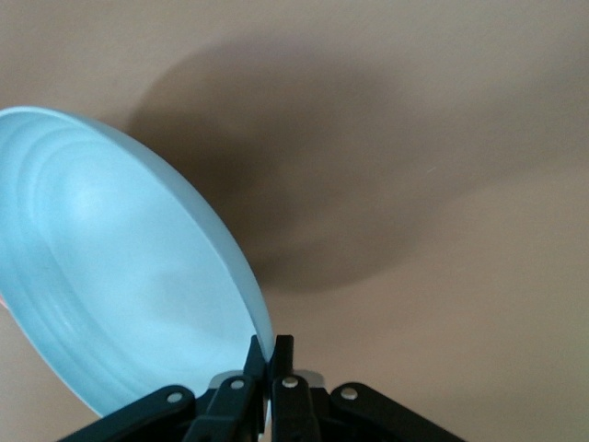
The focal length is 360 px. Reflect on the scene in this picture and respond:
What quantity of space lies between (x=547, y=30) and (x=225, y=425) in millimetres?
246

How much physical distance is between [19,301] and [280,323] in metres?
0.19

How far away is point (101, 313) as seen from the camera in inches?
8.54

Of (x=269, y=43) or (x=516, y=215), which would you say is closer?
(x=269, y=43)

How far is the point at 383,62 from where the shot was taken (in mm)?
214

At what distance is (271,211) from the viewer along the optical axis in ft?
0.87

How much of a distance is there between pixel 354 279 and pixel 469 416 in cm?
19.6

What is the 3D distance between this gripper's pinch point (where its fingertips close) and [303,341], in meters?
0.17

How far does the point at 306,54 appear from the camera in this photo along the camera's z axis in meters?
0.22

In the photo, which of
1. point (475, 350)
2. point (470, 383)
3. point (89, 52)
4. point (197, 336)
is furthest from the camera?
point (470, 383)

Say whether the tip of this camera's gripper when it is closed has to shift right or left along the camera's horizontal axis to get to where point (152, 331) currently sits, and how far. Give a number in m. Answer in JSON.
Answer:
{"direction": "left", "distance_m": 0.075}

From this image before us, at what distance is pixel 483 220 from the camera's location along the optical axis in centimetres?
24.5

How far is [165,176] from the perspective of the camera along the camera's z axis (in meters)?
0.14

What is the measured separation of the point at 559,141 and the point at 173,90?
9.73 inches

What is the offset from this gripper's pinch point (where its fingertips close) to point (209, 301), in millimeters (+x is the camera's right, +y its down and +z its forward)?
(-35, -18, 22)

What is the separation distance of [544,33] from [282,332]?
0.28 metres

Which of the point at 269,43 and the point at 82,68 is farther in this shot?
the point at 82,68

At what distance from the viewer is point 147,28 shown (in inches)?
8.62

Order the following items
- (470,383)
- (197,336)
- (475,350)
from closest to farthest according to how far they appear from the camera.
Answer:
(197,336), (475,350), (470,383)

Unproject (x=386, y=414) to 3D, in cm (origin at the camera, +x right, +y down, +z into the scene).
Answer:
(2.5, 5.3, 9.8)

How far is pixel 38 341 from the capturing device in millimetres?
208

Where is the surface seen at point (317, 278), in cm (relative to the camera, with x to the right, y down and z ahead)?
(1.7, 4.6, 29.0)

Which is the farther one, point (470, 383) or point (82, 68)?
point (470, 383)

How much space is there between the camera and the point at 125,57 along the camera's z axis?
23.0 cm

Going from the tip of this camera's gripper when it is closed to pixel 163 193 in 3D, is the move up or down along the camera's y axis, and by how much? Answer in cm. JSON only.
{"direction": "up", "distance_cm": 7.3}

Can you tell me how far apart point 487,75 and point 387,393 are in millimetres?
287

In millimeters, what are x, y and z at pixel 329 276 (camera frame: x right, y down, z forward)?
(26, 44, 288)
